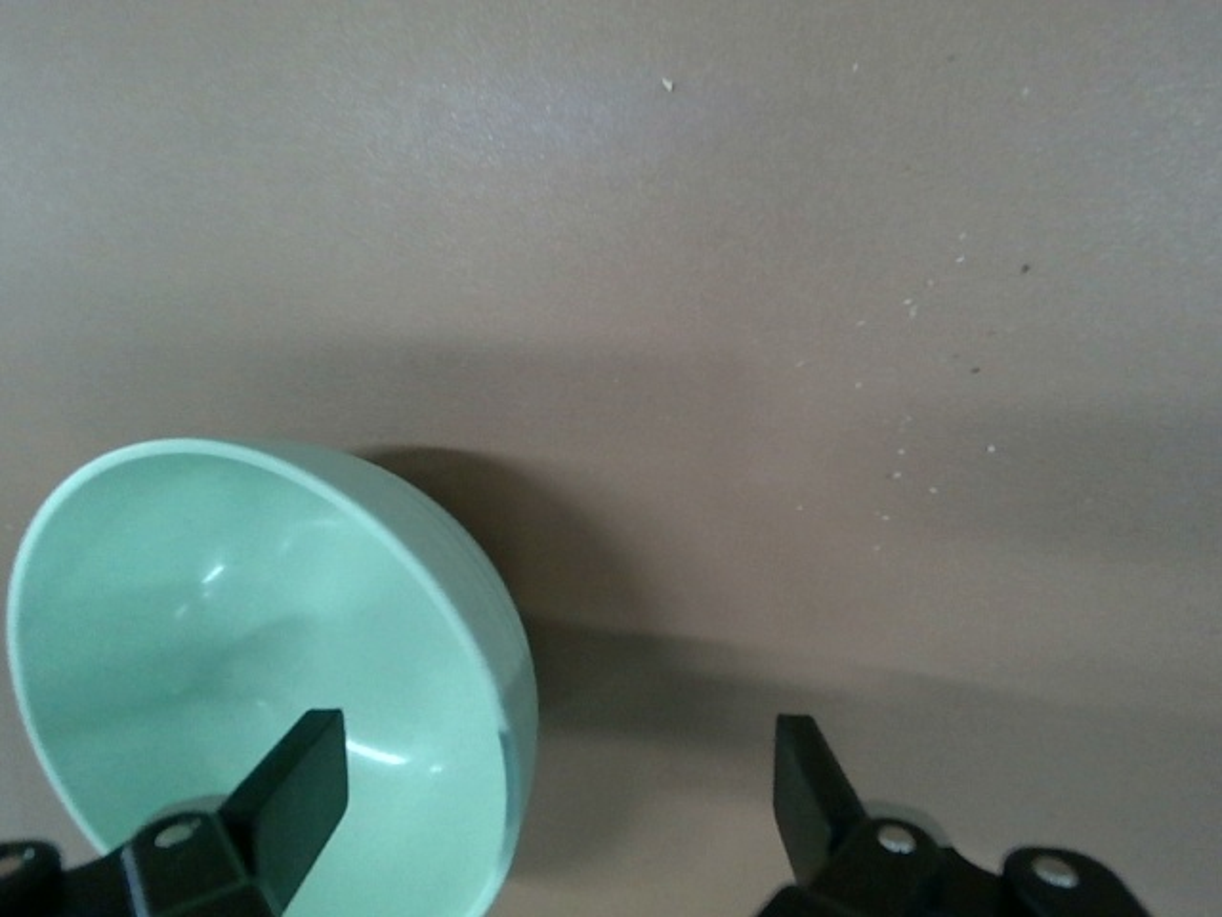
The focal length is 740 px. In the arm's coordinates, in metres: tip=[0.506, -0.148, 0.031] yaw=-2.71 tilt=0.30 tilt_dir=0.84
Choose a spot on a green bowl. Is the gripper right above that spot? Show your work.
Green bowl: pixel (210, 591)
Spot straight below the gripper: (611, 653)
Gap right in the image ≈ -0.114 m
Gap up in the image ≈ 0.013 m
Image right, in the arm's axes = (cos(yaw), sin(yaw)) = (cos(-2.71), sin(-2.71)) = (-0.908, -0.418)
Image up, in the arm's axes = (-sin(yaw), cos(yaw)) = (0.418, -0.908)
Move = gap right · image right + gap up · image up = -0.114 · (-0.908, -0.418) + 0.013 · (0.418, -0.908) = (0.109, 0.036) m
Goal = tip + move = (0.506, -0.148) + (0.109, 0.036) = (0.615, -0.112) m
Distance to move = √(0.109² + 0.036²) = 0.115 m
Lined up (within 0.02 m)? 0.115 ≥ 0.02, so no
